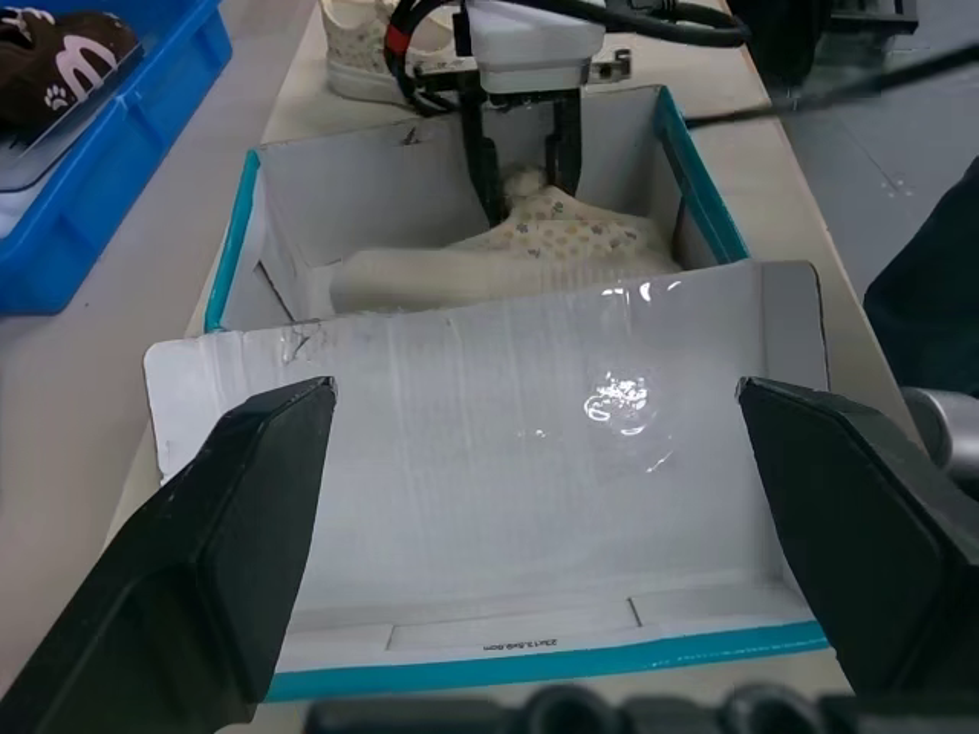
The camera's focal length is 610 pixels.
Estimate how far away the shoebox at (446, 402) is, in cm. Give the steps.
Real size ≈ 24.0 cm
Edge pixels: (154, 436), (823, 359)
Size in pixels = √((823 − 154)² + (436 − 359)²) = 673 px
Distance from the camera = focal length × real size ÷ size in pixels = 610 × 24.0 ÷ 673 = 21.8 cm
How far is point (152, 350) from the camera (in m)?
0.213
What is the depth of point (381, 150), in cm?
30.9
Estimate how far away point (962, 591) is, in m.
0.058
